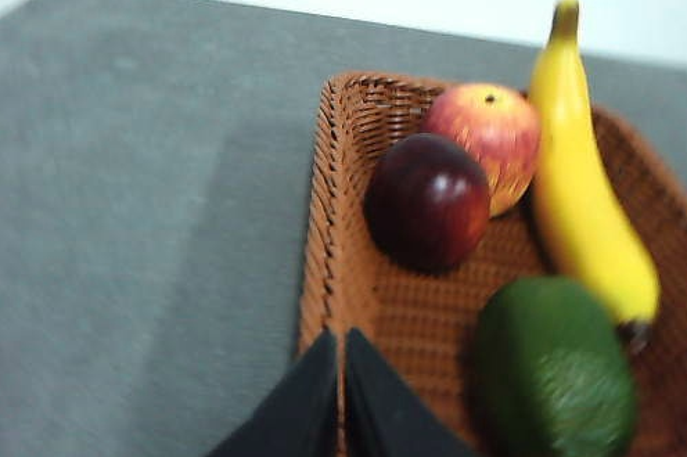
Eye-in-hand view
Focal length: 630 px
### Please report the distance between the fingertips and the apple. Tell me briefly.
It measures 0.236 m.

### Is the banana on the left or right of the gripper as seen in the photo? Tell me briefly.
Easy: right.

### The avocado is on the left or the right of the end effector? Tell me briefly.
Right!

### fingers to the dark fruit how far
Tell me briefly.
My estimate: 0.182 m.

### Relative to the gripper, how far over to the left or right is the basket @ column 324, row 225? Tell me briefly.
Estimate: 0.008 m to the left.

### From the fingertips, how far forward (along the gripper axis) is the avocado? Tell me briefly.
About 0.078 m, forward only.

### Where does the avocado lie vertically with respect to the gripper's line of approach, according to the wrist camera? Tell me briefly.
Around 0.063 m down, I think.

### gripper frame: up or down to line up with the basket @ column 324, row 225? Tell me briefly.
It's down in the gripper's frame.

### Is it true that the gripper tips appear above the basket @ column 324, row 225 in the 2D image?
No.

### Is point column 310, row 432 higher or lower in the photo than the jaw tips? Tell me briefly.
Point column 310, row 432 is lower in the photo.

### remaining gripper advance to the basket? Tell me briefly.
0.136 m more.

